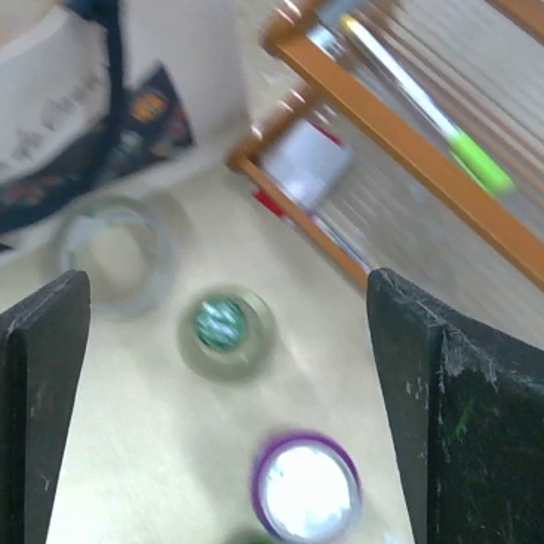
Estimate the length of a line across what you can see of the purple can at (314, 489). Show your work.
Physical size ≈ 6.3 cm
Opposite edges: (252, 489), (360, 489)
Size in the image = 360 − 252 = 108 px
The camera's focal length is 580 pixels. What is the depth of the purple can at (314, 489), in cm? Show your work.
Depth = focal length × physical size ÷ size in the image = 580 × 6.3 ÷ 108 = 33.8 cm
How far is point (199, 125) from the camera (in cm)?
45.9
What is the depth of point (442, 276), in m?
0.478
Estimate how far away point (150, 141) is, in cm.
43.0
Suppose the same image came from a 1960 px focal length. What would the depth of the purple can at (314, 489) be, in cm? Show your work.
Depth = focal length × physical size ÷ size in the image = 1960 × 6.3 ÷ 108 = 114.3 cm
